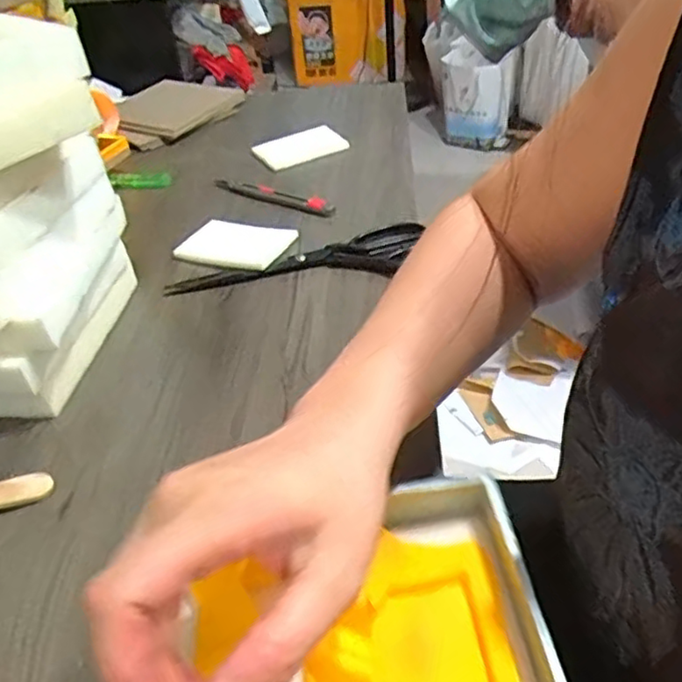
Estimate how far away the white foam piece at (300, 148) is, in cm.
80.2
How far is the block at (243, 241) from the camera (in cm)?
63.7
